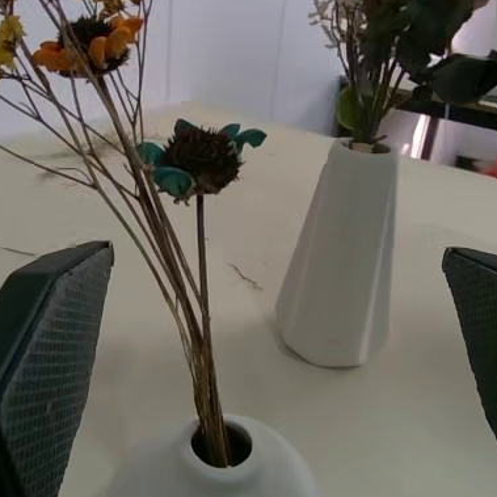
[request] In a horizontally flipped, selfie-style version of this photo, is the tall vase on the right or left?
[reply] Left
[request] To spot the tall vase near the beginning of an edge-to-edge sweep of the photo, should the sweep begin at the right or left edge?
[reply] Right
